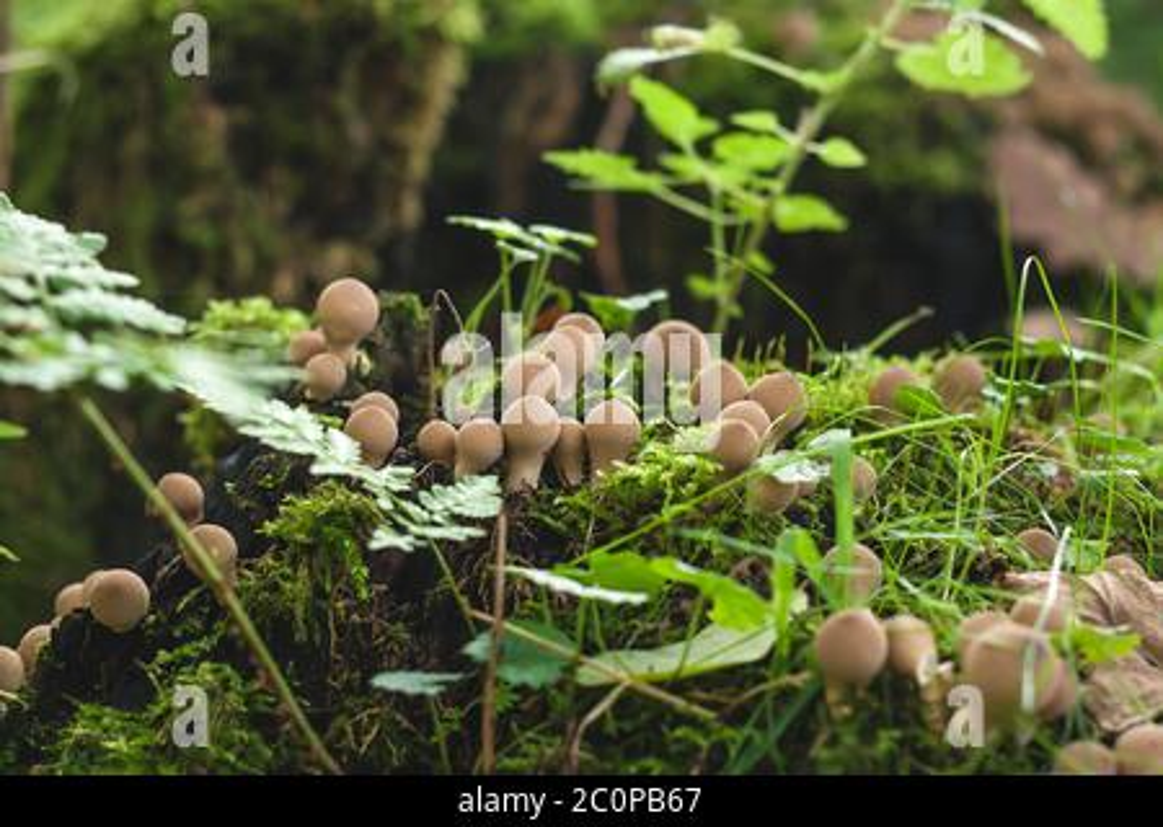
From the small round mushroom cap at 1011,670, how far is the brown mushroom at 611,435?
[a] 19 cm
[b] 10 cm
a
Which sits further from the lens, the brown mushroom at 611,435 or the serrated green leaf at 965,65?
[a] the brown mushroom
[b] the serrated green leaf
b
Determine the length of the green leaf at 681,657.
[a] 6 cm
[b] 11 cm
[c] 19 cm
a
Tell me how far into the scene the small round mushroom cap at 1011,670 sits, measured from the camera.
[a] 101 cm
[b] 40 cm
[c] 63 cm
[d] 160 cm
c
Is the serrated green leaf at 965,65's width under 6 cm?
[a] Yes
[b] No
a
